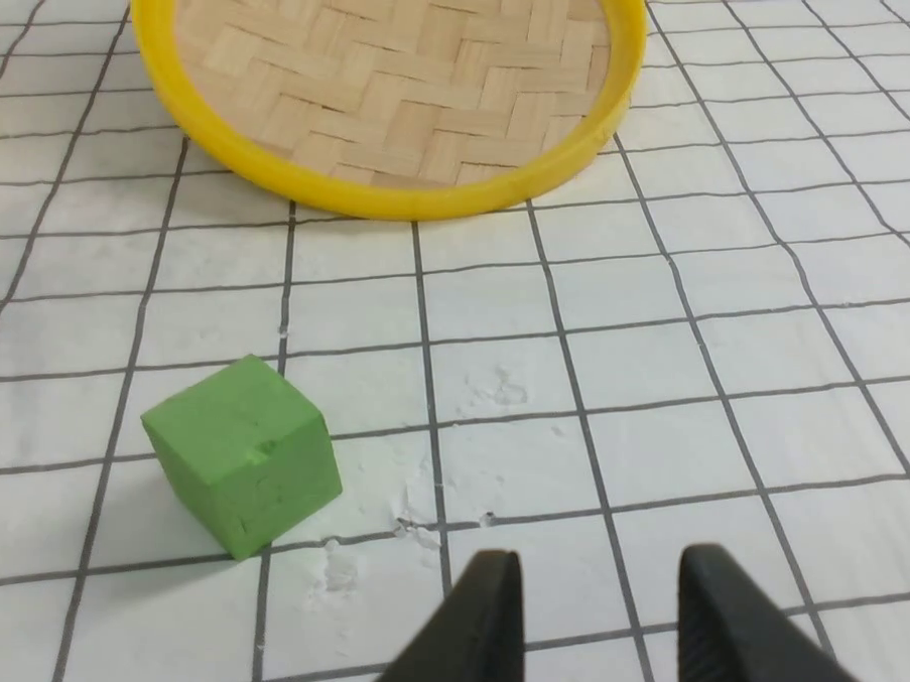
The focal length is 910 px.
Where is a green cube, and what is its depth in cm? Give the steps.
Pixel: (236, 431)
Edges: (201, 382), (296, 524)
Apparent size = sqrt((296 - 201)^2 + (524 - 382)^2) = 171 px
Real size: about 4.7 cm
Depth = focal length * real size / apparent size = 910 * 4.7 / 171 = 25.0 cm
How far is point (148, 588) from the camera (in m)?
0.24
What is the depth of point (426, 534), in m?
0.26
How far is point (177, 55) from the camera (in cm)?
36.9
